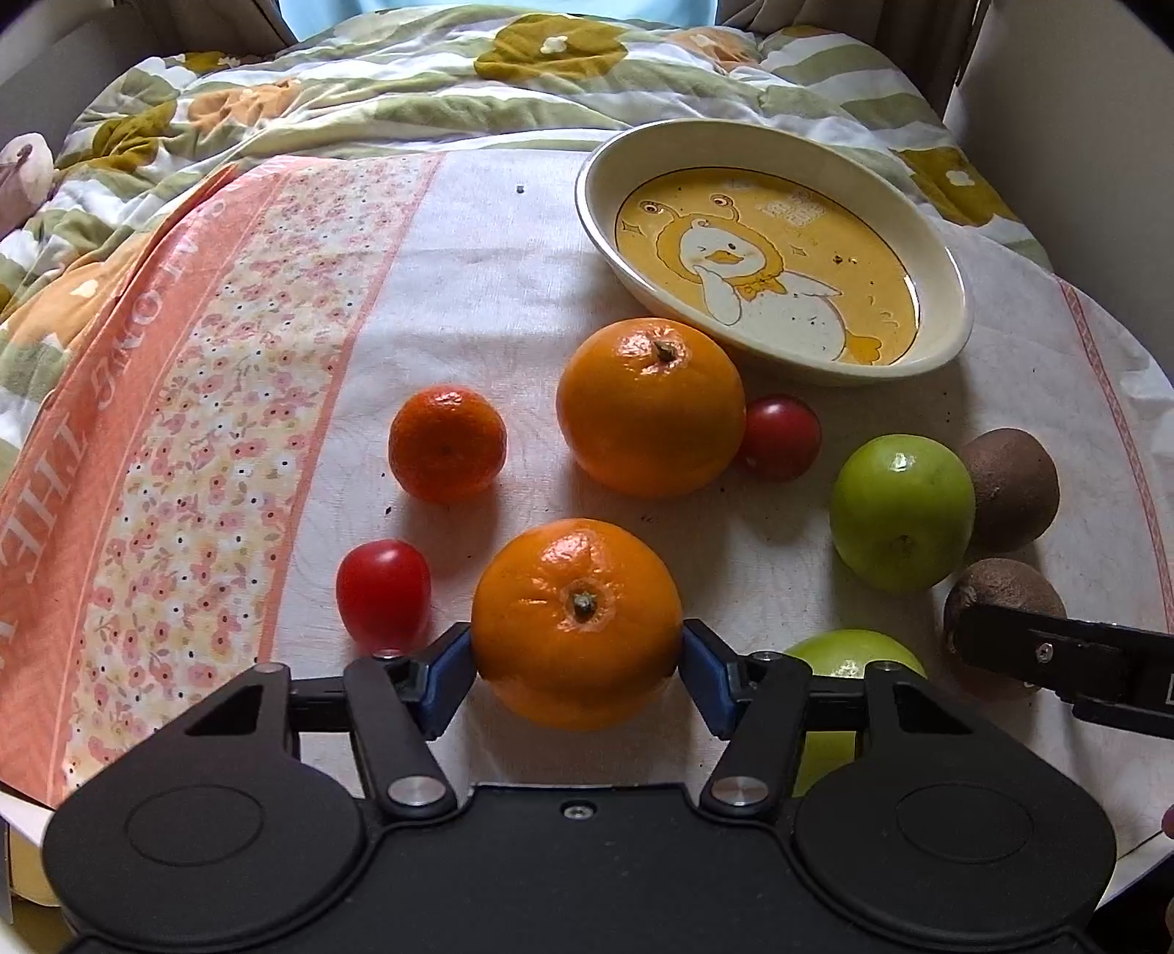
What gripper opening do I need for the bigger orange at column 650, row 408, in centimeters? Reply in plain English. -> To fit around the bigger orange at column 650, row 408, the fingers should spread 6.0 cm.
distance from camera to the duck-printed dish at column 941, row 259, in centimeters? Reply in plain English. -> The range from the camera to the duck-printed dish at column 941, row 259 is 21.7 cm.
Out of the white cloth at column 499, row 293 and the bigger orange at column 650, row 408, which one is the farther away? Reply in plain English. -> Seen from the camera, of the white cloth at column 499, row 293 and the bigger orange at column 650, row 408 the further one is the white cloth.
